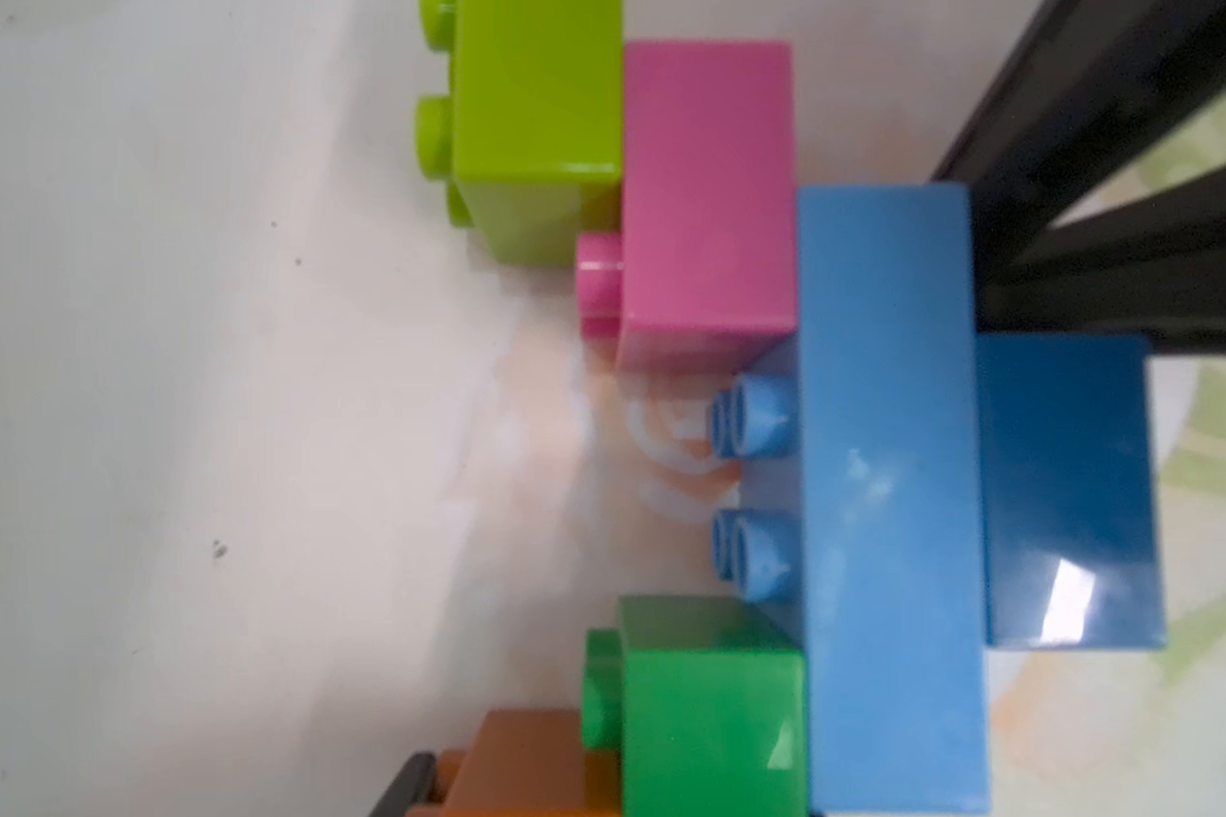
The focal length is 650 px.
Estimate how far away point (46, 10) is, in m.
0.12
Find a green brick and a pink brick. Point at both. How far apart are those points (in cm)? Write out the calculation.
Green brick: at (520, 139), depth ~ 8.4 cm
Pink brick: at (708, 167), depth ~ 8.3 cm
Difference in the image plane ~ 2.4 cm
Depth difference = 8.4 - 8.3 = 0.1 cm
Straight-line distance = sqrt(difference in the image plane**2 + depth difference**2) = sqrt(2.4**2 + 0.1**2) = 2.4 cm
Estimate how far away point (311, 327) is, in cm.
11.2
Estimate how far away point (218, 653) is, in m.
0.11
